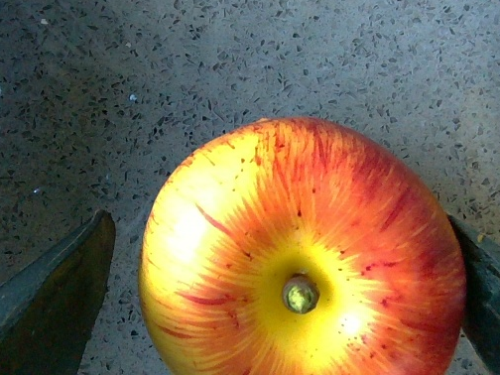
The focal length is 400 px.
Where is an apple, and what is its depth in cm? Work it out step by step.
Pixel: (302, 255)
Opposite edges: (143, 246), (458, 246)
Span in the image = 458 - 143 = 315 px
Physical span ≈ 6.4 cm
Distance from the camera = focal length * physical span / span in the image = 400 * 6.4 / 315 = 8.1 cm
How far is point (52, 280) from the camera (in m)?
0.072
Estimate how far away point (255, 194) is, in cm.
7.4
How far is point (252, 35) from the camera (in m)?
0.147
